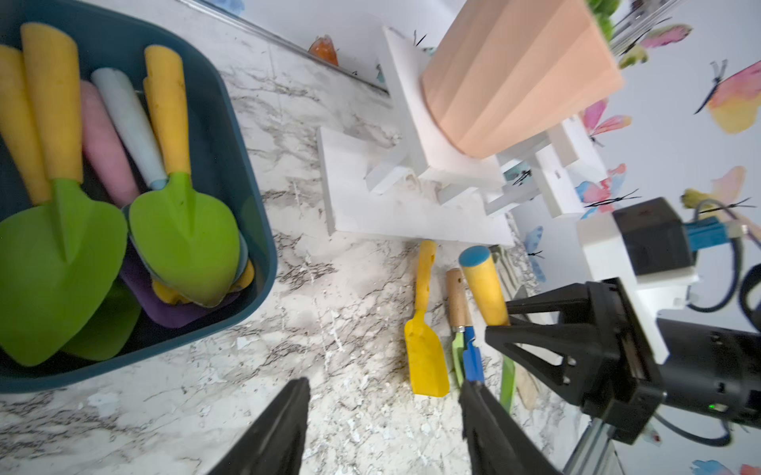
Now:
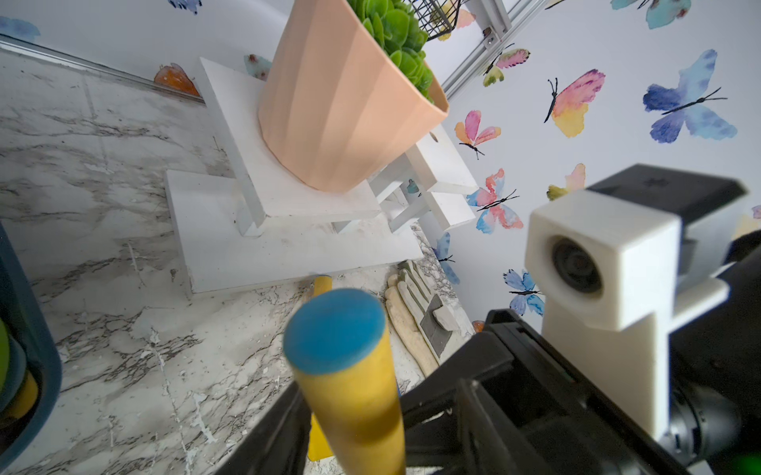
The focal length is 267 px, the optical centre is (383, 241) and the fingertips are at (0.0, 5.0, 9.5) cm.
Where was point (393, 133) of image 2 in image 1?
[565, 100]
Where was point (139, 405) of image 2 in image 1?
[298, 306]
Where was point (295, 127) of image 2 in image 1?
[466, 88]
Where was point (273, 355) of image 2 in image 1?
[384, 298]
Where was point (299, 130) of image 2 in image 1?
[470, 91]
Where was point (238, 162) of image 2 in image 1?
[408, 118]
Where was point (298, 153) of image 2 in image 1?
[460, 114]
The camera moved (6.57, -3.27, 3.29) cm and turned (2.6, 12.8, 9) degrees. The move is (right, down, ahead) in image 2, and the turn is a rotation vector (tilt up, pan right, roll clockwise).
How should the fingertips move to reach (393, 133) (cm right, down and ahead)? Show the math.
Match in image 1: (565, 100)
Lens distortion: small
Without the rotation = (565, 100) rotated by (-2.6, -12.8, -9) degrees = (466, 110)
Disparity in x = 466 - 393 = 73 px
Pixels from centre = 466 - 383 = 83 px
Depth = (focal length * move right - pixels from centre * move ahead) / disparity = (267 * 6.57 - 83 * 3.29) / 73 = (1754.19 - 273.07) / 73 = 1481.12 / 73 = 20.3 cm
Right of the camera: about 0.8 cm
Down from the camera: about -7.7 cm
Offset = (right, down, depth) - fingertips = (0.8, -7.7, 20.3) - (0.0, 5.0, 9.5) = (0.8, -12.7, 10.8) cm
Between the fingers? no
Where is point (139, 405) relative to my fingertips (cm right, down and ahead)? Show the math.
Match in image 1: (298, 306)
Lens distortion: small
Without the rotation = (298, 306) rotated by (-2.6, -12.8, -9) degrees = (239, 345)
Disparity in x = 239 - 139 = 100 px
Pixels from centre = 239 - 383 = -144 px
Depth = (focal length * move right - pixels from centre * move ahead) / disparity = (267 * 6.57 - (-144) * 3.29) / 100 = (1754.19 - (-473.76)) / 100 = 2227.95 / 100 = 22.3 cm
Right of the camera: about -20.6 cm
Down from the camera: about 12.9 cm
Offset = (right, down, depth) - fingertips = (-20.6, 12.9, 22.3) - (0.0, 5.0, 9.5) = (-20.6, 7.9, 12.8) cm
Between the fingers? no
